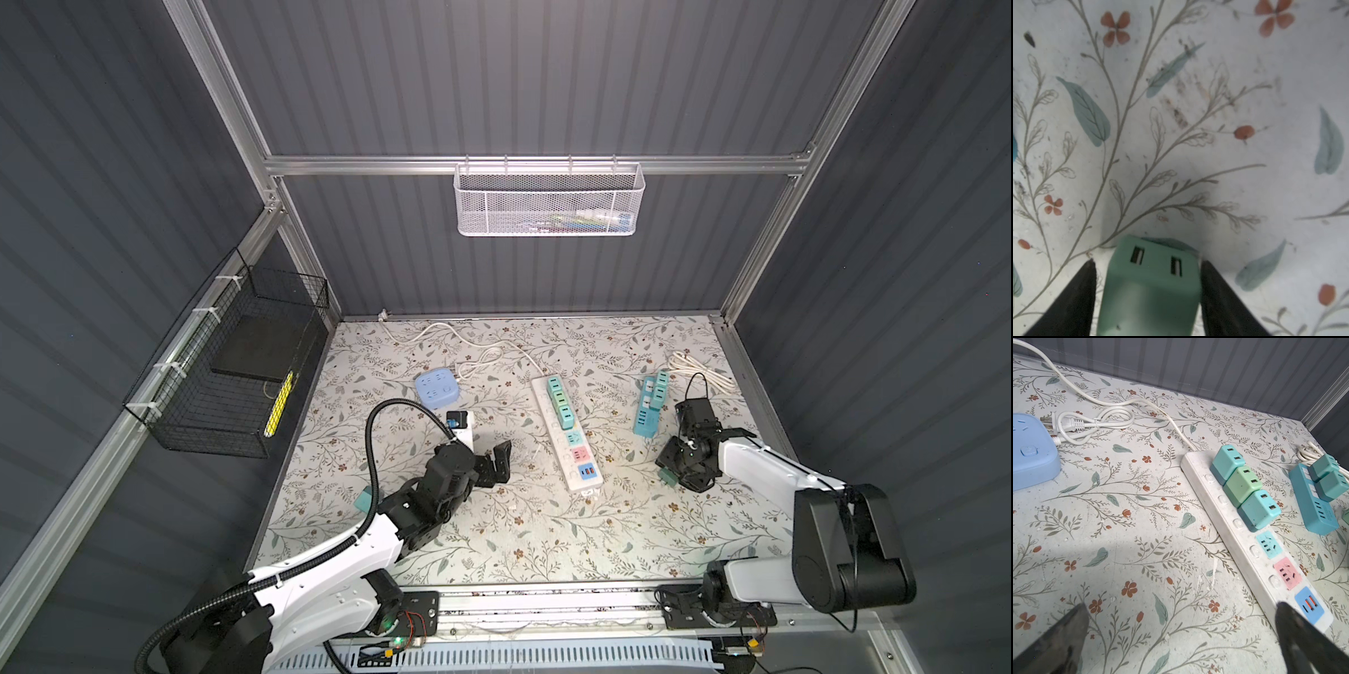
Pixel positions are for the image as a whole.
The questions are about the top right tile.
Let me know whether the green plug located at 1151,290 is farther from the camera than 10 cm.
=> No.
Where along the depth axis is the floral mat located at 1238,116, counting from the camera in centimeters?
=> 8.6
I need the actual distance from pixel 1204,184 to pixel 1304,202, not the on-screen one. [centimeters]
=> 4.4
